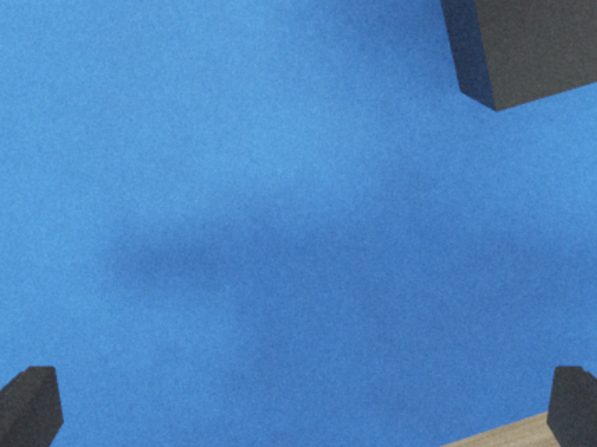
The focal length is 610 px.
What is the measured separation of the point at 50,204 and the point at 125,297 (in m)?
0.05

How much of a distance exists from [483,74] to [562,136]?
0.07m

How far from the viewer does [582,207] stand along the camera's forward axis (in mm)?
263

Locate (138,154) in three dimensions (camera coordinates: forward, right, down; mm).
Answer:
(258, -67, -29)

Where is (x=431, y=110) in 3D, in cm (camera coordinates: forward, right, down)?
(25.0, 5.4, -4.6)

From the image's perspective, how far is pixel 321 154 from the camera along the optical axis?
25.7cm

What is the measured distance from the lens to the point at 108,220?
26.8 centimetres

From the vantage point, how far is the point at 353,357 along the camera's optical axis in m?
0.29

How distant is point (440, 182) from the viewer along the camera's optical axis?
26.0 centimetres

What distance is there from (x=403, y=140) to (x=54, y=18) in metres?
0.15

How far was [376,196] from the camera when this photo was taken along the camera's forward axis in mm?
263

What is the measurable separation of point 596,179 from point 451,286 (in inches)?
3.00

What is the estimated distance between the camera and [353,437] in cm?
30.4

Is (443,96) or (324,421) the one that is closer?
(443,96)

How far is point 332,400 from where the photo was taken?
0.975ft
